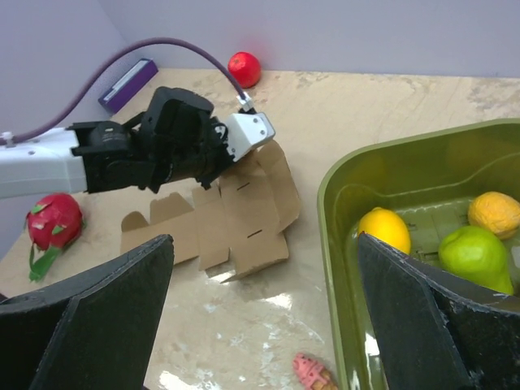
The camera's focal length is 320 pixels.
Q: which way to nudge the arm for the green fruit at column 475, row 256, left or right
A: right
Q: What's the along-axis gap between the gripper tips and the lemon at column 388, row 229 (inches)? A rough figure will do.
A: approx. 6 in
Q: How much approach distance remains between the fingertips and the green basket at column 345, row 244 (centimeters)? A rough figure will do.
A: approx. 16 cm
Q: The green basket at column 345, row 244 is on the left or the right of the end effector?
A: right
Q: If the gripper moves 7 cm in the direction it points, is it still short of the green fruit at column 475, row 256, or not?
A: yes
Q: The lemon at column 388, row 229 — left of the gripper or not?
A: no
